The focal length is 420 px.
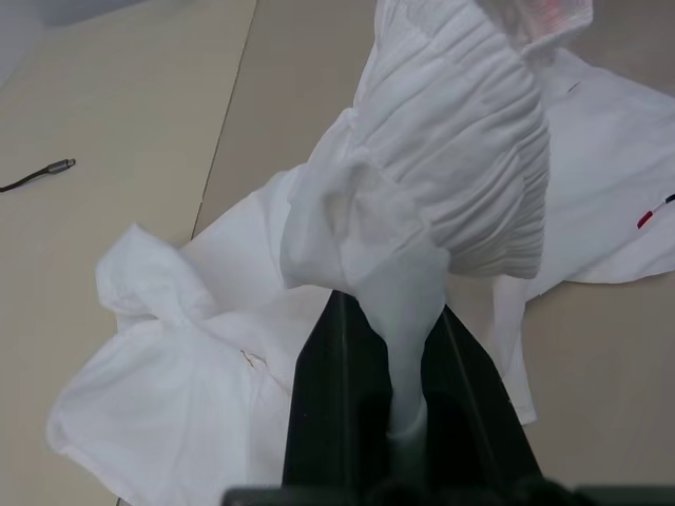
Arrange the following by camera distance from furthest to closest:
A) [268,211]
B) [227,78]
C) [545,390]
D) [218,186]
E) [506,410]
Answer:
[227,78] > [218,186] > [268,211] > [545,390] > [506,410]

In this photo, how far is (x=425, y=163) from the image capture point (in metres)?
0.064

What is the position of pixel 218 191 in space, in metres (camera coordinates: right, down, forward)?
(-0.095, -0.050, 0.336)

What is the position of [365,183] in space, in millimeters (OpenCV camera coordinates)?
(5, -11, 65)

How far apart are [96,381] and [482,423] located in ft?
0.851

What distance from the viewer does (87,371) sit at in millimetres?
258

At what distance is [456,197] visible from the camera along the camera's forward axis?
6.4 cm

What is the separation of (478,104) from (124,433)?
251 millimetres

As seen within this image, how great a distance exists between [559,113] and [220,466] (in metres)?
0.295

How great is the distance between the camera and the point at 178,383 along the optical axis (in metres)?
0.220

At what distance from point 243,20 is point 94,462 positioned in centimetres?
48.4

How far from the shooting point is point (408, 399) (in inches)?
2.49

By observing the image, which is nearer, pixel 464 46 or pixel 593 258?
pixel 464 46

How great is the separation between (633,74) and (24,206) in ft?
1.762

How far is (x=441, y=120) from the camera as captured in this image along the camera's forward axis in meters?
0.063

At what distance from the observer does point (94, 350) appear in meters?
0.282

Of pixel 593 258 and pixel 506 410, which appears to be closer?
pixel 506 410

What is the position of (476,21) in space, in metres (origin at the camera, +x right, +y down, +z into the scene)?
(0.021, -0.035, 0.062)

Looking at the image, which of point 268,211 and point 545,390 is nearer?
point 545,390

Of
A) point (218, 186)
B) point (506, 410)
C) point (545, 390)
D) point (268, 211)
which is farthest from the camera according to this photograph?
point (218, 186)

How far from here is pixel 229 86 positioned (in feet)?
1.389

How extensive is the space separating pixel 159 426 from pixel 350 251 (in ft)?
0.655

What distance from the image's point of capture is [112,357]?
9.53 inches
